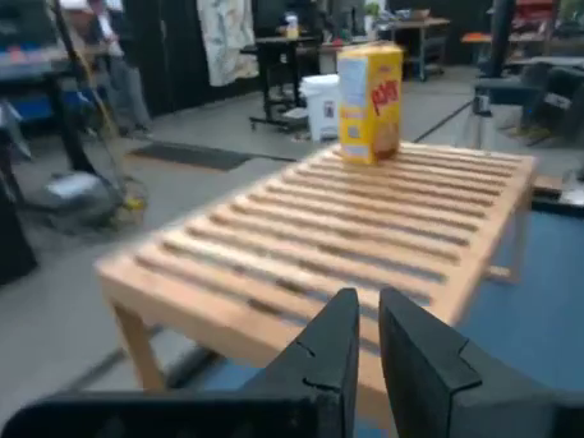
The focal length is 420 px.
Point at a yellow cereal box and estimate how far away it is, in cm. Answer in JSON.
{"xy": [371, 61], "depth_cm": 42.9}
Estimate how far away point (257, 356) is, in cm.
23.9
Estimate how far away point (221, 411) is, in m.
0.035
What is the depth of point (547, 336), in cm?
45.5
